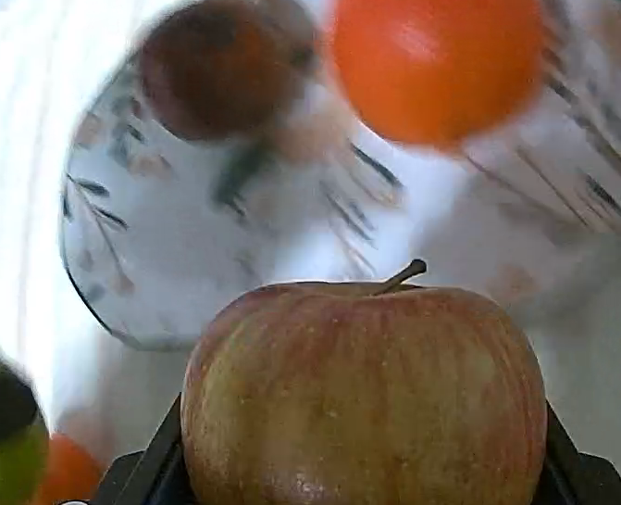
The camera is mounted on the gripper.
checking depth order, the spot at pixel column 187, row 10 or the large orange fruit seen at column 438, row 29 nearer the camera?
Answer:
large orange fruit seen at column 438, row 29
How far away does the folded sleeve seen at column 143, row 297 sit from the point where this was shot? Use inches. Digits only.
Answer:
no folded sleeve in view
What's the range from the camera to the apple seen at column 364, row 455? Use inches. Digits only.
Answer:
2.7
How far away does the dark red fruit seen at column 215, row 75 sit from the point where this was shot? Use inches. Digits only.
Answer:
8.1
